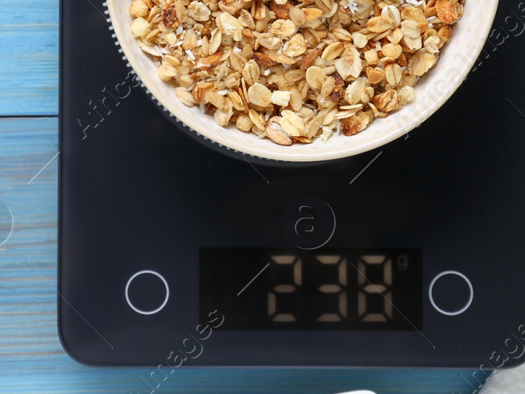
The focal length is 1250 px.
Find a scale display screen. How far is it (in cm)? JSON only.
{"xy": [312, 288], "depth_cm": 42.0}
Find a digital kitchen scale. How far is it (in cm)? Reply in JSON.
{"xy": [321, 221], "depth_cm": 42.0}
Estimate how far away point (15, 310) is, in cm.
44.6
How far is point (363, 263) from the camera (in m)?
0.420
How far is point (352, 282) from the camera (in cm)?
42.0
